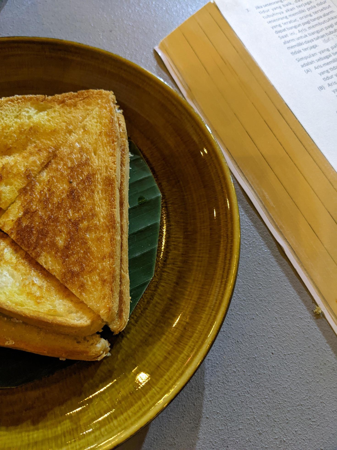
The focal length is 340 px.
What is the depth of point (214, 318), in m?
0.145
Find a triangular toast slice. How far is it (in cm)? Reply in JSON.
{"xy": [125, 232], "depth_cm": 16.4}
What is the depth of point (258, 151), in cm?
19.5
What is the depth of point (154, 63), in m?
0.210
